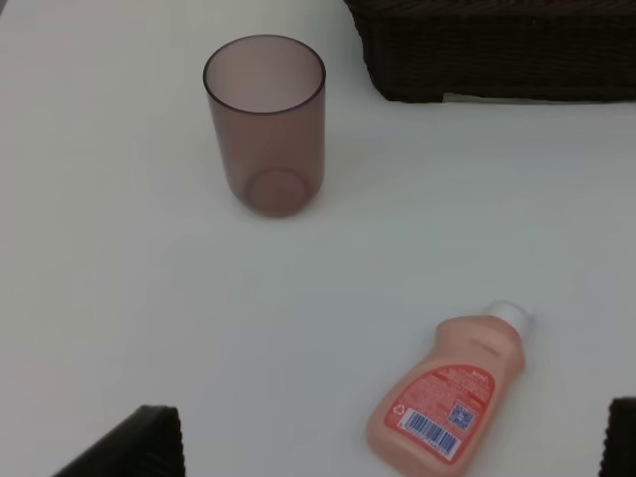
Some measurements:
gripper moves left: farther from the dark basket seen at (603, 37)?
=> yep
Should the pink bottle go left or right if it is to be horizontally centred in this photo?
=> left
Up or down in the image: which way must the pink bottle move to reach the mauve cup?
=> up
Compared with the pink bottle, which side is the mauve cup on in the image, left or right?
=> left
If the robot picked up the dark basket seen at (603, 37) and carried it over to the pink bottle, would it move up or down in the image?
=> down
